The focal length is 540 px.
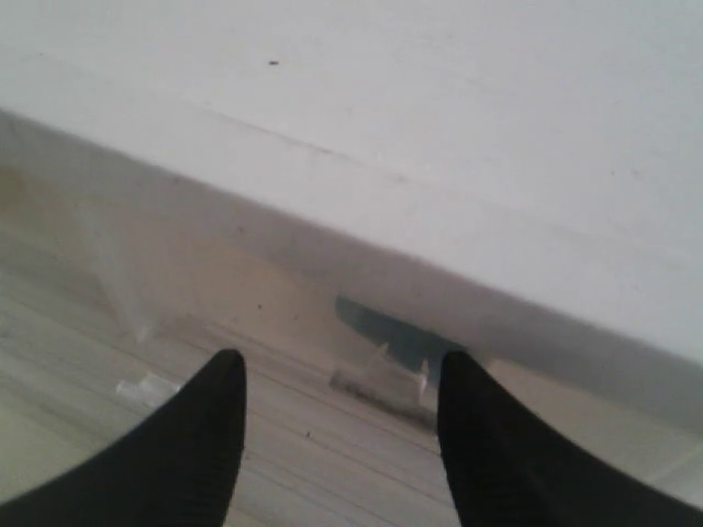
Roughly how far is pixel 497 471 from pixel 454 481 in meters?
0.026

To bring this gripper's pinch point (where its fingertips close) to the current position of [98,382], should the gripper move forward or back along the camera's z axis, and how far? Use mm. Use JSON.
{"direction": "forward", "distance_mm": 191}

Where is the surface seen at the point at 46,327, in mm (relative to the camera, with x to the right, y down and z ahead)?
(-178, 51, 321)

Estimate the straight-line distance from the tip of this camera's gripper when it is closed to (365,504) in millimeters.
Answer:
185

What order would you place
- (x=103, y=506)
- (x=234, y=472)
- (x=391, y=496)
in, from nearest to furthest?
(x=103, y=506), (x=234, y=472), (x=391, y=496)

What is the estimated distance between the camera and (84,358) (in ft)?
1.033

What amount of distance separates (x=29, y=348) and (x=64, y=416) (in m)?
0.045

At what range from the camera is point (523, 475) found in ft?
0.239

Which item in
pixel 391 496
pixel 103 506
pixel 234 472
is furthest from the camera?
pixel 391 496

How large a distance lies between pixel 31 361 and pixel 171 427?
0.954 ft

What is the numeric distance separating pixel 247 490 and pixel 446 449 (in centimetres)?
20.7

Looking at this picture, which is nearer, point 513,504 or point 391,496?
point 513,504

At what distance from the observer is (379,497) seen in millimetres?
275

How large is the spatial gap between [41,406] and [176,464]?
0.304 m

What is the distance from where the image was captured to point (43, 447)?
307 mm

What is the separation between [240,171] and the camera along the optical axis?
0.109 m

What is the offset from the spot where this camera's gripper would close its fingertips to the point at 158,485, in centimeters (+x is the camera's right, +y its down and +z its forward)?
(-2.3, -0.2, -5.3)

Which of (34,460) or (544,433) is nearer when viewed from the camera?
(544,433)

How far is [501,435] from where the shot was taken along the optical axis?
8.4 cm

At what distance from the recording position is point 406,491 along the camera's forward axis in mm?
270

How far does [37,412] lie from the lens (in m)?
0.321

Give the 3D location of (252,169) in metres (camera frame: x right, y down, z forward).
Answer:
(-0.020, -0.015, 0.109)

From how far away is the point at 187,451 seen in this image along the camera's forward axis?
7.7cm

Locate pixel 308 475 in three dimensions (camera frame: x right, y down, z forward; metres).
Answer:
(-0.021, 0.121, 0.281)

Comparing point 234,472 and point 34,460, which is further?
point 34,460

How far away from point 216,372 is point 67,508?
42 millimetres

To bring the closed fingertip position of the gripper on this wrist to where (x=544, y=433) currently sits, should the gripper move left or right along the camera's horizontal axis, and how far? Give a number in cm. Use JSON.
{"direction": "right", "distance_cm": 3.1}
